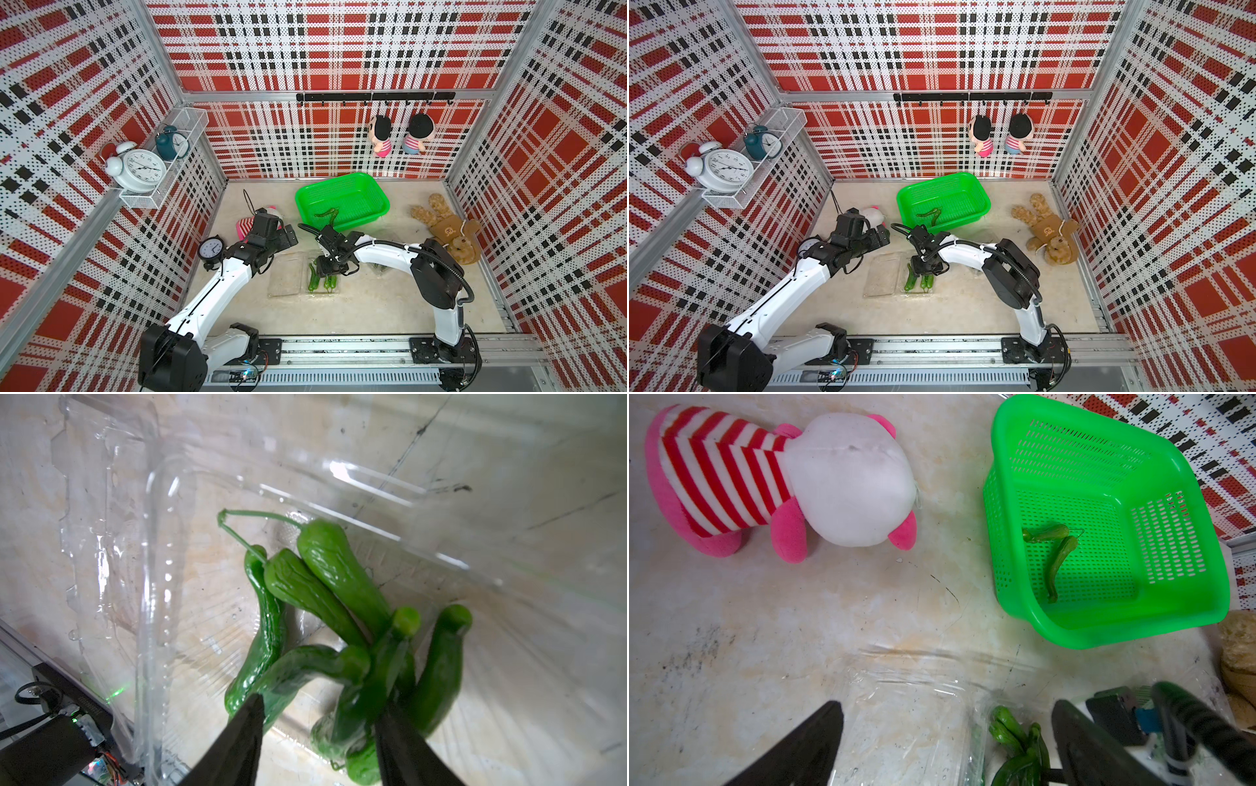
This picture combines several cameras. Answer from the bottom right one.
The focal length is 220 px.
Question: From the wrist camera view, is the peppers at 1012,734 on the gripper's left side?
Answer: no

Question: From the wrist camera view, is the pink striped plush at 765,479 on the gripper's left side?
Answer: yes

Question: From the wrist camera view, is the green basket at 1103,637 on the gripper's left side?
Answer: no

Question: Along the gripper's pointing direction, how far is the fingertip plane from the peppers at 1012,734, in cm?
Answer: ~8.6 cm

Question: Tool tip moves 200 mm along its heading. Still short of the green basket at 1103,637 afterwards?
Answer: no

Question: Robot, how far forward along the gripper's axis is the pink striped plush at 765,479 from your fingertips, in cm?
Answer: ~12.4 cm

